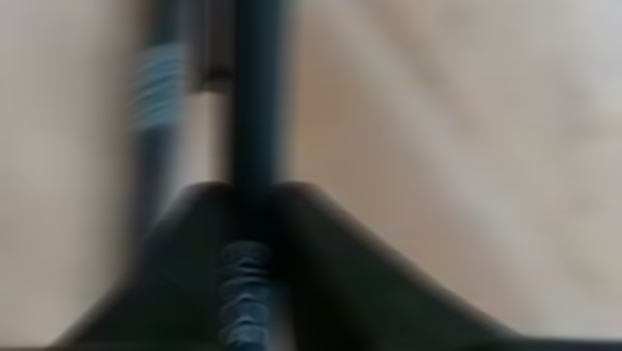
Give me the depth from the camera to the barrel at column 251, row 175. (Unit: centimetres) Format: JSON {"result_cm": 9.8}
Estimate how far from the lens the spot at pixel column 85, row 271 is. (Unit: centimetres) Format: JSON {"result_cm": 16.5}
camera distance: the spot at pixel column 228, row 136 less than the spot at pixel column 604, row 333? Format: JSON {"result": true}
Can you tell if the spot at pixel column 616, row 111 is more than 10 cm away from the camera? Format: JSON {"result": true}
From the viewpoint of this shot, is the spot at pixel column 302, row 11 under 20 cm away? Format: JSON {"result": true}
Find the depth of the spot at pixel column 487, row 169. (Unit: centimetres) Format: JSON {"result_cm": 17.0}
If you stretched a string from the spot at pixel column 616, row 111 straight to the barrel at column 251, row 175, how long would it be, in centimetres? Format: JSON {"result_cm": 10.8}
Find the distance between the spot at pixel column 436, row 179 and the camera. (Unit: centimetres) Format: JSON {"result_cm": 16.9}
